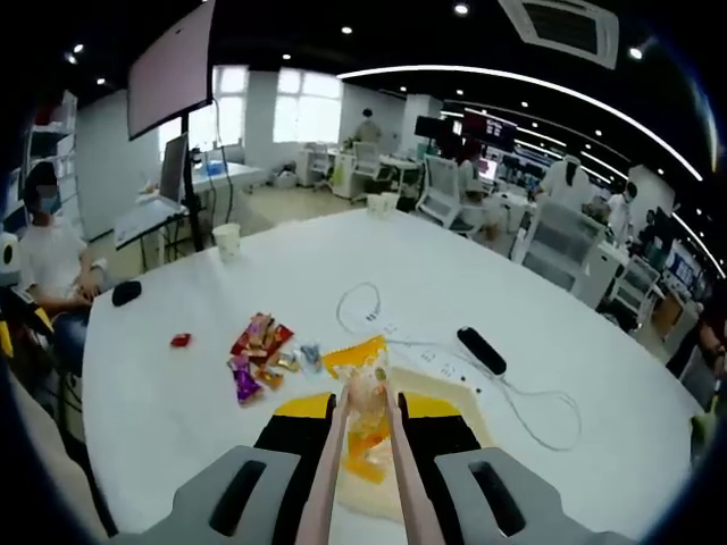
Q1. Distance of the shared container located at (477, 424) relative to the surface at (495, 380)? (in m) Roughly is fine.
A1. 0.11 metres

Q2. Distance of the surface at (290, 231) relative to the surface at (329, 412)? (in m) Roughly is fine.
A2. 0.72 metres

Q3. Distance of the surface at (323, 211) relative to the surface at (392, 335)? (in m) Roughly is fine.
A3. 3.07 metres

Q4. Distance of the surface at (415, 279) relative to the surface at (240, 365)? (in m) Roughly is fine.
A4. 0.42 metres

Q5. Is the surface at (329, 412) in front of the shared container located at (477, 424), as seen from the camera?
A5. yes

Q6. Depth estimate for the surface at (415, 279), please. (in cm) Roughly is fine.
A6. 57 centimetres

